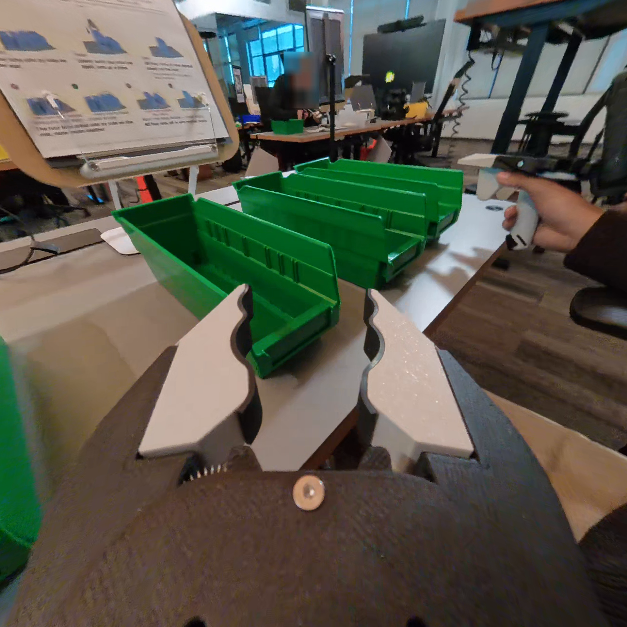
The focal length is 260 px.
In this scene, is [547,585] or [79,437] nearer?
[547,585]

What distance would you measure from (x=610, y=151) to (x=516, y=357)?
3.663ft

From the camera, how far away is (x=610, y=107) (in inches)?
11.13

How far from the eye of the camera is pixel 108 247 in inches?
19.72

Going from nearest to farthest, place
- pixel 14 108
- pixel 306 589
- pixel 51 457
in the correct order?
pixel 306 589
pixel 51 457
pixel 14 108

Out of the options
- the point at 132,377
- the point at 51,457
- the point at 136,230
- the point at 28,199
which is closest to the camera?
the point at 51,457

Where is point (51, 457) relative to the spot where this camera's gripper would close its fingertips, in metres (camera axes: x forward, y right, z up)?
(0.045, -0.197, -0.123)

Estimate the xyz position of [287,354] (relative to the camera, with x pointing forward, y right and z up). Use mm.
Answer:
(229, -23, -35)

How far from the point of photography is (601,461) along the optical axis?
0.249 metres

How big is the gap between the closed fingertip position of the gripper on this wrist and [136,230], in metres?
0.239

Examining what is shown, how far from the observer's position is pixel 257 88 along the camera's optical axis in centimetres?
306.8

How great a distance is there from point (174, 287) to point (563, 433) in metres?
0.456

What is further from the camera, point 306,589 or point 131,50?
point 131,50

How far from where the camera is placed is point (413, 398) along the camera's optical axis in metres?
0.073

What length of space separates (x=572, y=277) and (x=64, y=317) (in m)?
2.339

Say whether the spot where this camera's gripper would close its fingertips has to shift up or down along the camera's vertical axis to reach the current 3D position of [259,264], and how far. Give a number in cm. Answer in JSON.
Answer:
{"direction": "up", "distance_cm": 4.4}

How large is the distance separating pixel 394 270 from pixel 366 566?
0.317 meters

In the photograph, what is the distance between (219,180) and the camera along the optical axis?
4148 mm

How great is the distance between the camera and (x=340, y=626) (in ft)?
0.120

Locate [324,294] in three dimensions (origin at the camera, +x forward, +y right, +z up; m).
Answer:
(0.254, 0.011, 0.019)

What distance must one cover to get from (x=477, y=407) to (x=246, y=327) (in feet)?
0.264

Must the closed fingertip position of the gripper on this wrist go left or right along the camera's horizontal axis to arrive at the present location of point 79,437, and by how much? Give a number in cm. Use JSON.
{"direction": "left", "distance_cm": 18.6}

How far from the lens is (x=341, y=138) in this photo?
2760 millimetres

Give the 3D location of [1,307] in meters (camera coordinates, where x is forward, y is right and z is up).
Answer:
(0.356, -0.422, 0.008)

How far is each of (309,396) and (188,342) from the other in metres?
0.155

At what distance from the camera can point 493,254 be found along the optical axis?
41.6 cm

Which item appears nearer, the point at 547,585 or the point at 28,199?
the point at 547,585
